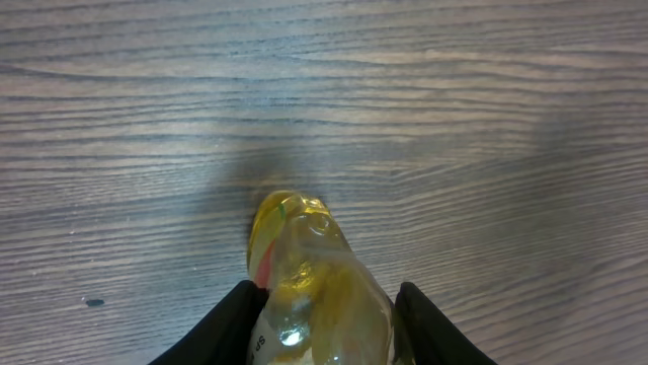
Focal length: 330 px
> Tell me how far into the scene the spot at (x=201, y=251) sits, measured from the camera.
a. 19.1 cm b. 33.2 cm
a.
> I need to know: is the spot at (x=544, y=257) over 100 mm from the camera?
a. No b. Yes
b.
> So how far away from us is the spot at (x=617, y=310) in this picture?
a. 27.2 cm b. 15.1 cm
a.
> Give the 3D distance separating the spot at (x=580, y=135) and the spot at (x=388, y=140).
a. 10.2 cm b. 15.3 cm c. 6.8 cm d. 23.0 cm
b.
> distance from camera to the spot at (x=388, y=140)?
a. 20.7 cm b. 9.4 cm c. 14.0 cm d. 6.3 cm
a.
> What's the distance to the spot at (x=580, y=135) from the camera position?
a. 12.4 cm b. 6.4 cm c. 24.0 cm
c.
